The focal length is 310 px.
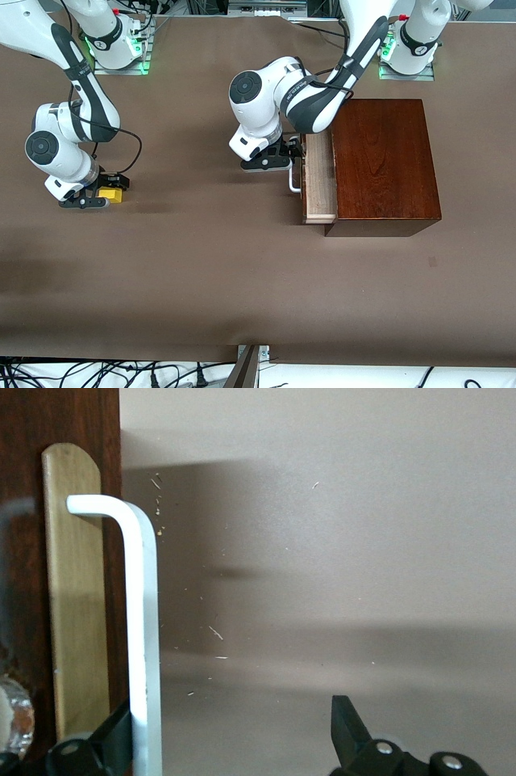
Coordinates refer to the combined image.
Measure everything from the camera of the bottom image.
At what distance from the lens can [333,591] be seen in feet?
0.834

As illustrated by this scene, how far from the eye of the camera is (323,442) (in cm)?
24.5

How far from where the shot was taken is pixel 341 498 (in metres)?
0.246

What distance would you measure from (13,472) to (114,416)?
63 millimetres

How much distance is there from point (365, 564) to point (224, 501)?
0.419 feet

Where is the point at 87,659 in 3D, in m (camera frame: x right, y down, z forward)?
(-0.076, 0.032, 0.136)

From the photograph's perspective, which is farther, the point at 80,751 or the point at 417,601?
the point at 417,601

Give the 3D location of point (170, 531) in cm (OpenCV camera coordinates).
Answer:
(-8.0, -4.8, 27.9)

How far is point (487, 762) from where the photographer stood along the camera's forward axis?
0.792 feet

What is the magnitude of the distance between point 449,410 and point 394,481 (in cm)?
6.1

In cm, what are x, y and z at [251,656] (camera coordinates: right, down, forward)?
(-0.8, 6.2, 27.4)

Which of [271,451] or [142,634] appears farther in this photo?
[271,451]

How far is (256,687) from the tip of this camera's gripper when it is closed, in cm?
11.5

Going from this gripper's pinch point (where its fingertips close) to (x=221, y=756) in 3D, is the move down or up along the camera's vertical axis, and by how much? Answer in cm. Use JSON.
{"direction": "down", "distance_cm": 9.6}

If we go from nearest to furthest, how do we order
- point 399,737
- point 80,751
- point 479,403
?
point 80,751 < point 479,403 < point 399,737

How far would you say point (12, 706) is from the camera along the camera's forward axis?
0.115 metres

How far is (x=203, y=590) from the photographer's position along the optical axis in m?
0.277

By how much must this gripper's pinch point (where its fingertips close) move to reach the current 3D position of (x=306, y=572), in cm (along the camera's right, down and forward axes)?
(4.8, -7.3, 9.3)

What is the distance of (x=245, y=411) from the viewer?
0.256m

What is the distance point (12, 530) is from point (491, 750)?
1.090 ft

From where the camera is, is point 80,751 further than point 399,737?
No

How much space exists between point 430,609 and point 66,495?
9.65 inches

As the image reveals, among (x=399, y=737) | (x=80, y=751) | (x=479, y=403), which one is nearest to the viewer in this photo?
(x=80, y=751)

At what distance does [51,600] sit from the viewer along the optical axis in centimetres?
12.4

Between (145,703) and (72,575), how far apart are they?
6.1 centimetres

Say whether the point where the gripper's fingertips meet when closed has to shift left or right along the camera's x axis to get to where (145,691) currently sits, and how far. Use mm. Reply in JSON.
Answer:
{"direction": "left", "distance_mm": 35}

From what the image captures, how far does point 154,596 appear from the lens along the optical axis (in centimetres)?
12.4
